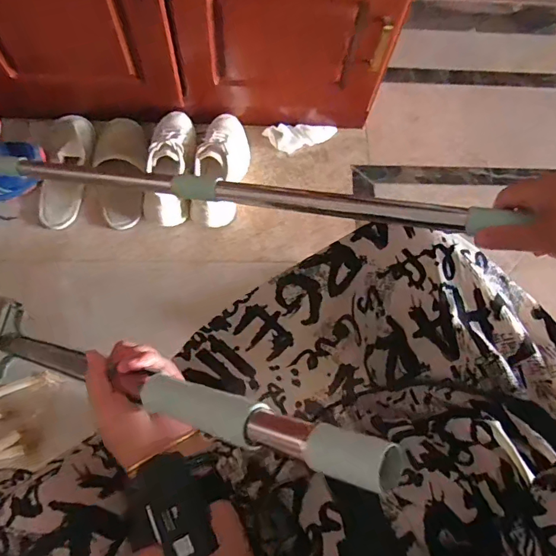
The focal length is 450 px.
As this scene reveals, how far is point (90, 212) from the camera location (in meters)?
0.992

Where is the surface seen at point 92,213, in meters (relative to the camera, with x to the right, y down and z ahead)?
(-0.411, -0.142, 0.991)

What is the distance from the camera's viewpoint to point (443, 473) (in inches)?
13.18

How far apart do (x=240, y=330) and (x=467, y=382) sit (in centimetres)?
27.4

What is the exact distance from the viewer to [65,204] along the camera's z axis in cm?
99.9

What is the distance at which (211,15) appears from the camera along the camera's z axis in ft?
2.655

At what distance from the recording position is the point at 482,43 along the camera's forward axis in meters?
1.368

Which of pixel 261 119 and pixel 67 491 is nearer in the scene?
pixel 67 491

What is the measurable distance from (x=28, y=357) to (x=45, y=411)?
0.235 m

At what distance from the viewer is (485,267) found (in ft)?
1.516

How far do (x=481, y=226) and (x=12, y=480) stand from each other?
52.6 cm

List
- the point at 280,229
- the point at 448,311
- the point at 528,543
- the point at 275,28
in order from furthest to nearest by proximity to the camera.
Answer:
the point at 280,229 > the point at 275,28 > the point at 448,311 > the point at 528,543

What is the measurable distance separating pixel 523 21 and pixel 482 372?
4.565 feet

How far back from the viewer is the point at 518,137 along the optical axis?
1.213 m

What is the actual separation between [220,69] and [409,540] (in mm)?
888

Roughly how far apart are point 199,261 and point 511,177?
0.837m

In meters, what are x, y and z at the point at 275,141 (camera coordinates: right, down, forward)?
(-0.005, -0.339, 1.117)

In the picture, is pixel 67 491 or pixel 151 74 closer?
pixel 67 491

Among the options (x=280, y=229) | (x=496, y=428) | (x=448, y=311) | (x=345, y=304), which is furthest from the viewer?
(x=280, y=229)

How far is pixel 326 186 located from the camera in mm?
1050

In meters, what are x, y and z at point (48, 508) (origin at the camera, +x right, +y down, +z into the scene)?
(-0.184, 0.185, 0.360)

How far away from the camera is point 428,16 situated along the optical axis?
61.80 inches

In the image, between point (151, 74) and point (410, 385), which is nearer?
point (410, 385)
